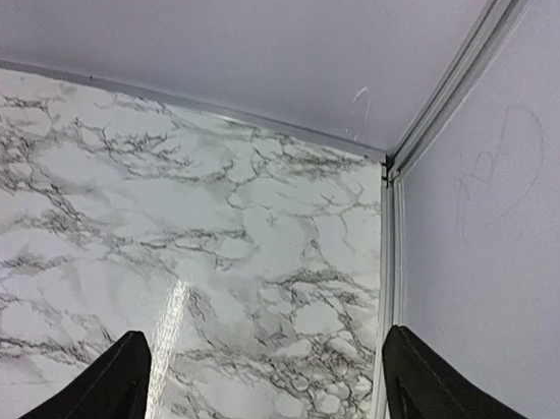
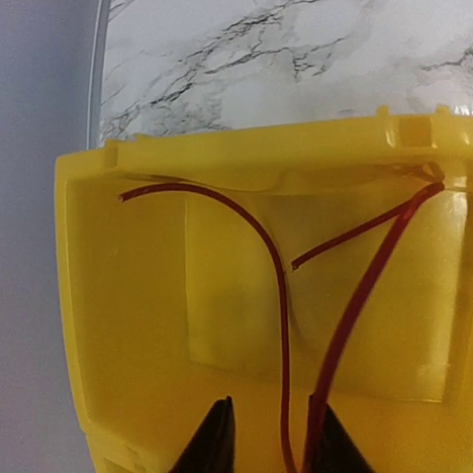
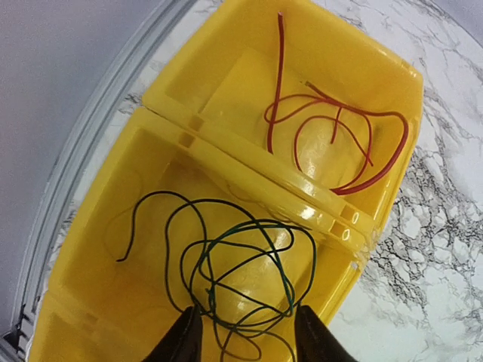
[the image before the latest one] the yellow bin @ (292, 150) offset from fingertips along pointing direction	18 mm
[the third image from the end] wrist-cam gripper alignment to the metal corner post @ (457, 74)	Right by 251 mm / up by 28 mm
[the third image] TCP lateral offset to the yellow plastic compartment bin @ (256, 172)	Right by 4 mm
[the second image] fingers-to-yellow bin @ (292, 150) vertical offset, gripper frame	Up by 73 mm
